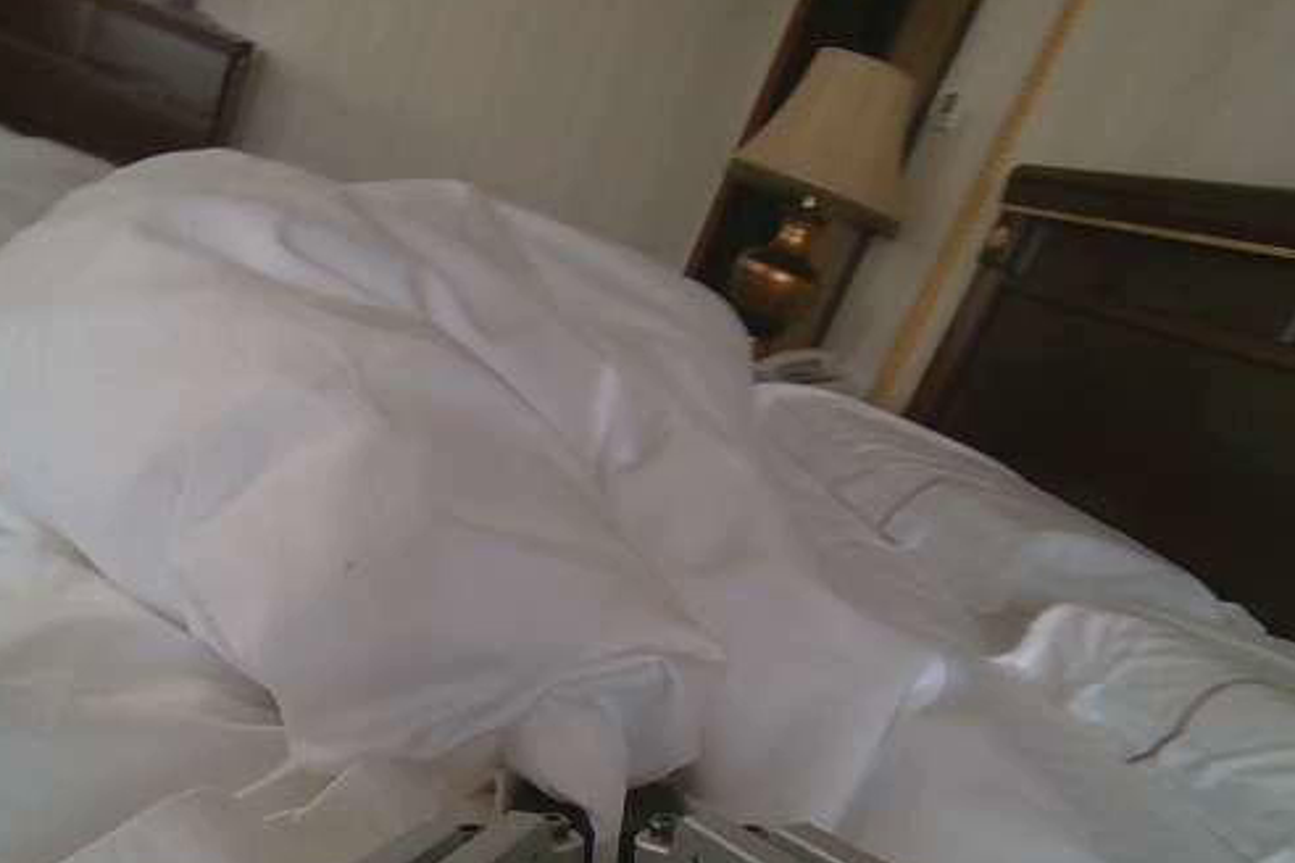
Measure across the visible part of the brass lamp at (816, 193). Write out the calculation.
True span ≈ 57.7 cm
Edges: (803, 311), (832, 49)
Span in the image = √((832 - 803)² + (311 - 49)²) = 264 px
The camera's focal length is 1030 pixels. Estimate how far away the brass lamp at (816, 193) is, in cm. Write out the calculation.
Distance = focal length × true span / span in the image = 1030 × 57.7 / 264 = 225.1 cm
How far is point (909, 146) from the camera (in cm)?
252.4
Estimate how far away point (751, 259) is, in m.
2.463
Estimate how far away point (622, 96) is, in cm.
347.7
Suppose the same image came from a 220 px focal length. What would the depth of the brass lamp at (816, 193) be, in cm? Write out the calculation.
Distance = focal length × true span / span in the image = 220 × 57.7 / 264 = 48.1 cm
